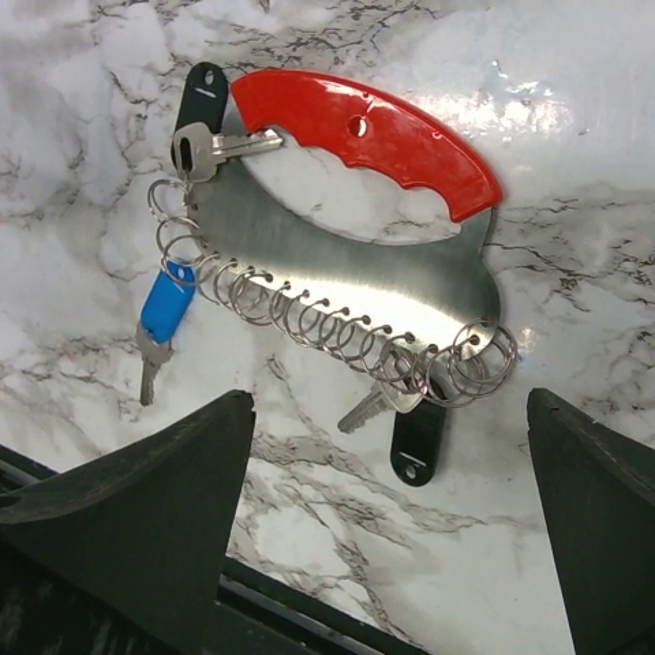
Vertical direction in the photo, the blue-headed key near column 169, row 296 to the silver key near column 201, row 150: up.
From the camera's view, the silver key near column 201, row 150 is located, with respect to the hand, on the left.
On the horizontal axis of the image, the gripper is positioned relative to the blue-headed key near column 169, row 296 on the right.
